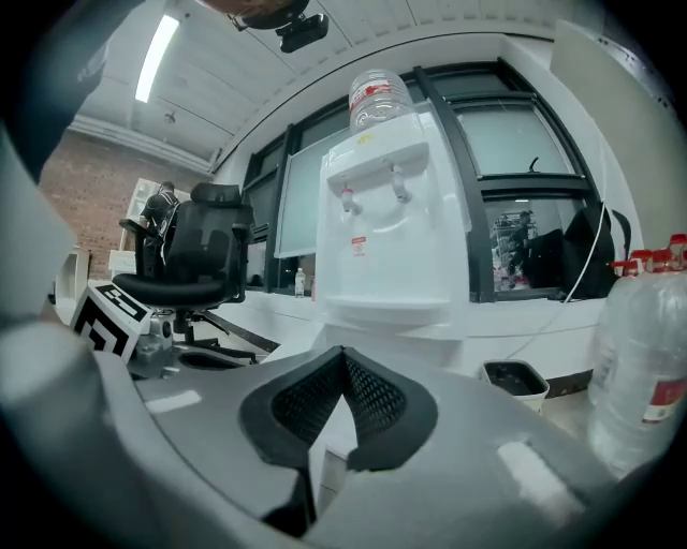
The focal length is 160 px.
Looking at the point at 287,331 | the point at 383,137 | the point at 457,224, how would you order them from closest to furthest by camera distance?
the point at 457,224, the point at 383,137, the point at 287,331

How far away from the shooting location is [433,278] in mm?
245

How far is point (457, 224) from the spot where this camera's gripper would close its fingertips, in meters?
0.236

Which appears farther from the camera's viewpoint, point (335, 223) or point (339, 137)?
point (339, 137)

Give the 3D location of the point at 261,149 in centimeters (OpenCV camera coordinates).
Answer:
(-127.9, -183.4, 199.4)

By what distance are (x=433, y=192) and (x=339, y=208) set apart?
20.8 cm

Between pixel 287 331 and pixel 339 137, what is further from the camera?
pixel 339 137

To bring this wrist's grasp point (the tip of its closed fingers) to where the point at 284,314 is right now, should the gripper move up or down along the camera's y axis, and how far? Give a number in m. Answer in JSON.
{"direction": "down", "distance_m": 0.221}

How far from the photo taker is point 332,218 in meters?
0.368

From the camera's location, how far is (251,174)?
80.85 inches

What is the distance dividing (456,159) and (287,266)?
5.239 feet

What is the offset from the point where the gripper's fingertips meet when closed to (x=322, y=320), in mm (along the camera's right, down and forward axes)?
(-41, 55, 228)

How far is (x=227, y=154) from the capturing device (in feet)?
6.529

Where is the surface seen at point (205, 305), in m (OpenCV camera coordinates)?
(-0.477, 0.123, 0.449)

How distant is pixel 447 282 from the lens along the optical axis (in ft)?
0.722

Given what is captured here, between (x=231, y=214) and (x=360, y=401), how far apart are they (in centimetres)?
119.7

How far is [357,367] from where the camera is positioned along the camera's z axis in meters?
0.082

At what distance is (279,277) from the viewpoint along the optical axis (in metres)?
1.517

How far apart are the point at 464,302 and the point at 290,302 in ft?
2.880

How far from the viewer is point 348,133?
1.266m

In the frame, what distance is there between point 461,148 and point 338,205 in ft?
3.365

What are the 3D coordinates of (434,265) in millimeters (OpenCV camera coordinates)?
(146, -6, 246)

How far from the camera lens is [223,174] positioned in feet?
6.420

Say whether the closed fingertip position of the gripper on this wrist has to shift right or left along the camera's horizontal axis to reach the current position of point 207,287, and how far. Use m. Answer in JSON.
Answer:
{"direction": "left", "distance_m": 0.454}

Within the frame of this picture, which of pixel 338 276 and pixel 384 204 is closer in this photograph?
pixel 384 204

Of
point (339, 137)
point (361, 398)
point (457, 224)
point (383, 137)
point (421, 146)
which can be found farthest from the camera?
point (339, 137)

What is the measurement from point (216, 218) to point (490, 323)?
1.490 m
